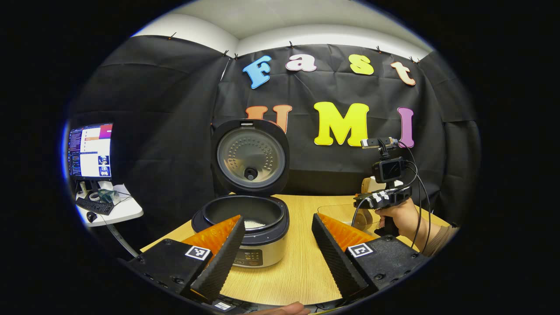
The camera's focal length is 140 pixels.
Measure how much further back the surface at column 181, row 96 is relative to the surface at column 258, row 186.
Answer:
0.293 m
depth of the surface at column 332, row 161
Answer:
0.734 m
Camera distance of the surface at column 189, row 144?
Answer:
0.769 m
If you measured from the camera, would the surface at column 165, row 169 or the surface at column 258, row 63 be closer?
Answer:
The surface at column 165, row 169
depth from camera for the surface at column 269, row 97
Answer:
0.824 m
